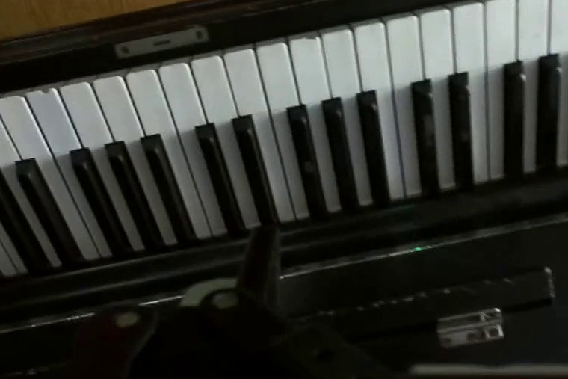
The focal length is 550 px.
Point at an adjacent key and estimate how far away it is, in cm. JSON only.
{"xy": [82, 160], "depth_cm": 40.8}
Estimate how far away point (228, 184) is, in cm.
43.2
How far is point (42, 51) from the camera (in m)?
0.399
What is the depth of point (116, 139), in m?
0.407
